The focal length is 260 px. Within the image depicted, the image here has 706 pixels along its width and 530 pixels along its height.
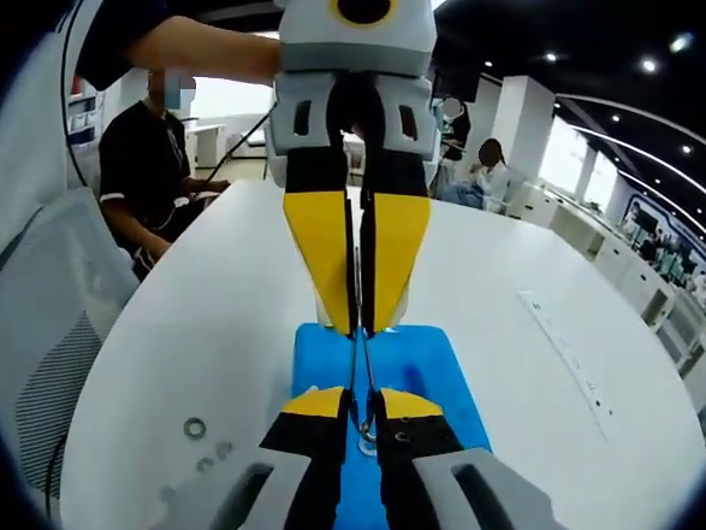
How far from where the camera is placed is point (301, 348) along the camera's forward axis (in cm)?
17.4

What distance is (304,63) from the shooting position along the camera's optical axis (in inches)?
3.91

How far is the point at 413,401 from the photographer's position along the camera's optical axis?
3.48 inches

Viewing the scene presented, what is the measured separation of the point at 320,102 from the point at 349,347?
0.175 metres

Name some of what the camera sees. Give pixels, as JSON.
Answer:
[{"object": "tweezers", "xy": [359, 366]}]

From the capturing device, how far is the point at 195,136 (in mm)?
2883

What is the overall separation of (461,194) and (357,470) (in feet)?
7.493

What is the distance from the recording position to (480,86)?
317.3 cm

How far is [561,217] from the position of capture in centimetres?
212.3

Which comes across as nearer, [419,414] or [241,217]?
[419,414]

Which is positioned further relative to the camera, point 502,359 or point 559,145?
point 559,145

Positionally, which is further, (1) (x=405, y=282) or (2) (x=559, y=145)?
(2) (x=559, y=145)

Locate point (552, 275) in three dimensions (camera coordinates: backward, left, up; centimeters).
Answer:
(-46.1, -46.7, -1.9)

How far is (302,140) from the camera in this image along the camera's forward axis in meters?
0.092

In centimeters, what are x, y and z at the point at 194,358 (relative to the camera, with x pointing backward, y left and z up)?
(-19.1, 14.9, -8.4)

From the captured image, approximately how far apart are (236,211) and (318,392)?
17.88 inches

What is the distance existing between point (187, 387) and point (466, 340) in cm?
29.3

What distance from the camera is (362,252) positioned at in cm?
8.8
